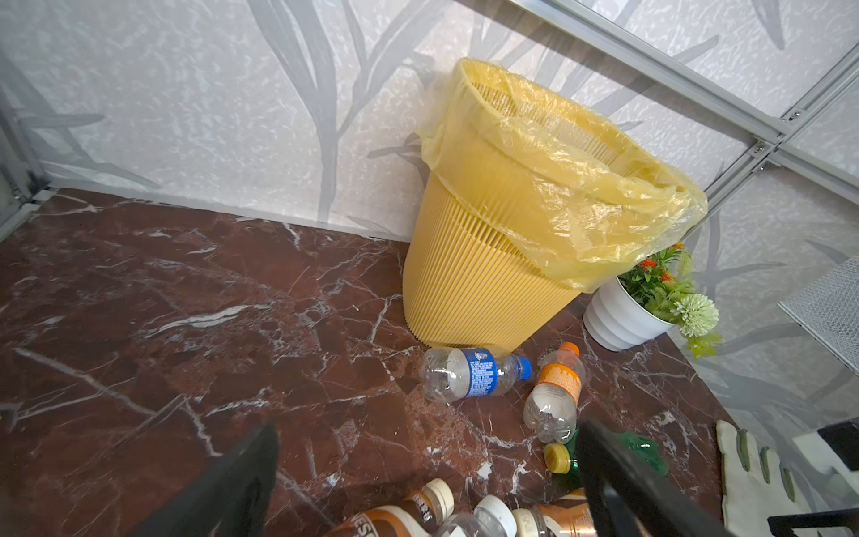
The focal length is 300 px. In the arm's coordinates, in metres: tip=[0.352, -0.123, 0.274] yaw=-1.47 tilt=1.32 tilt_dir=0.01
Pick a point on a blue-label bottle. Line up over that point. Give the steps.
Blue-label bottle: pixel (469, 374)
Where the gripper would land: below the picture
Gap right in the picture ≈ 0.130 m
Gap up in the picture ≈ 0.157 m
Picture right, in the arm's axes = (cos(yaw), sin(yaw)) = (cos(-1.47), sin(-1.47)) = (0.101, -0.995)
Picture up, in the arm's axes = (-sin(yaw), cos(yaw)) = (0.995, 0.101)
Move = gap right · picture right + gap up · picture up = 0.130 · (0.101, -0.995) + 0.157 · (0.995, 0.101) = (0.169, -0.113) m
Target = tip + move = (0.352, -0.123) + (0.169, -0.113) = (0.521, -0.236) m
Distance to move = √(0.169² + (-0.113)²) = 0.203 m
Lined up to begin with (within 0.02 m)? 0.203 ≥ 0.02, so no
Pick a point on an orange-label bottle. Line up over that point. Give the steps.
Orange-label bottle: pixel (555, 395)
Where the gripper would land: below the picture
Gap right in the picture ≈ 0.250 m
Gap up in the picture ≈ 0.150 m
Picture right, in the arm's axes = (cos(yaw), sin(yaw)) = (cos(-1.47), sin(-1.47)) = (0.101, -0.995)
Picture up, in the arm's axes = (-sin(yaw), cos(yaw)) = (0.995, 0.101)
Move = gap right · picture right + gap up · picture up = 0.250 · (0.101, -0.995) + 0.150 · (0.995, 0.101) = (0.174, -0.234) m
Target = tip + move = (0.352, -0.123) + (0.174, -0.234) = (0.526, -0.357) m
Distance to move = √(0.174² + (-0.234)²) = 0.292 m
Lined up to begin with (within 0.02 m)? 0.292 ≥ 0.02, so no
